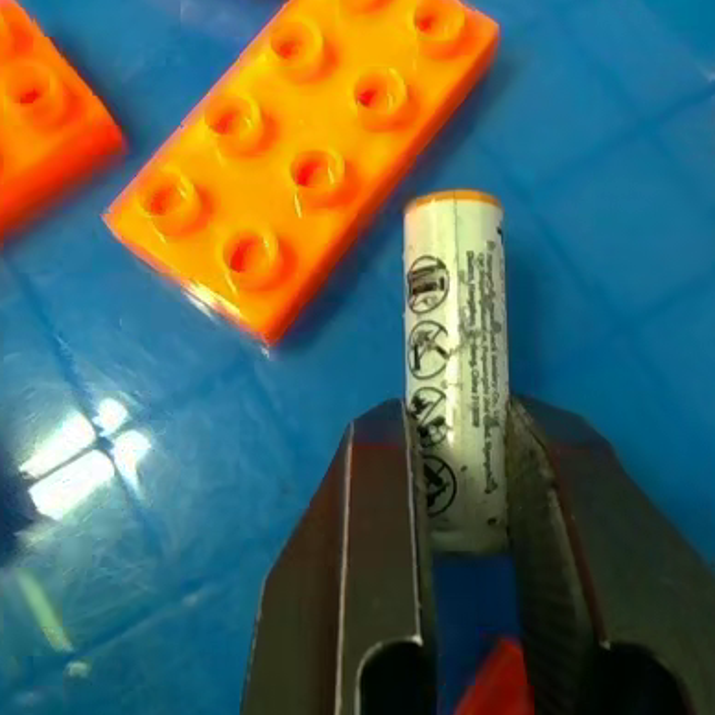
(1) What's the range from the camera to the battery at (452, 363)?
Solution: 9.5 cm
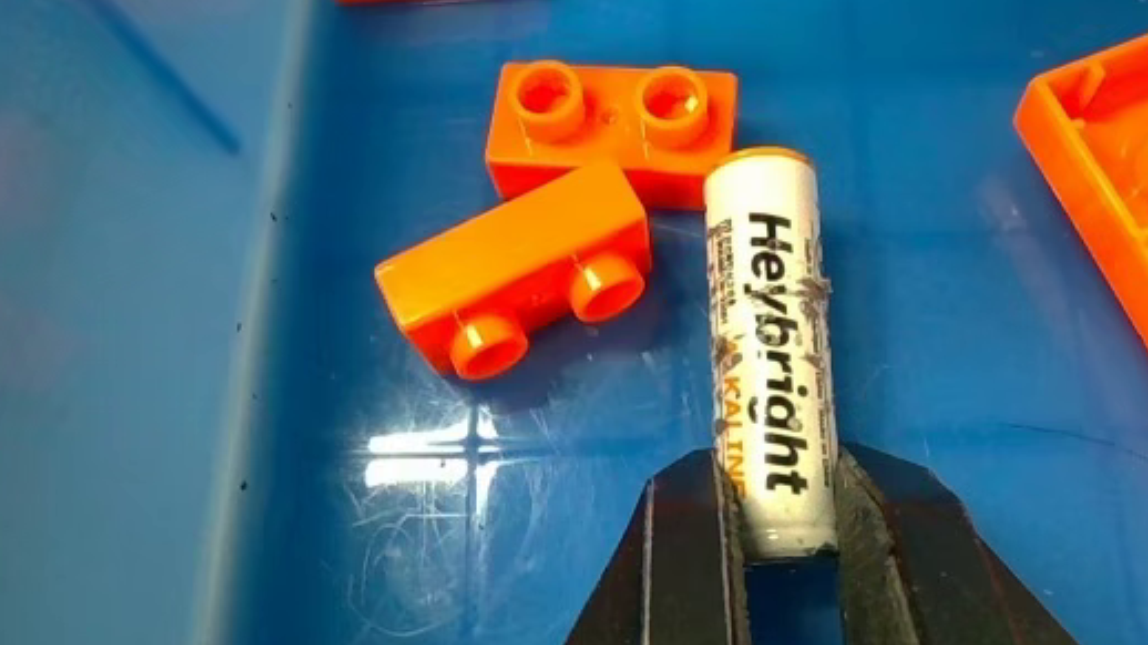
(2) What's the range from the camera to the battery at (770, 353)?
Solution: 10.0 cm
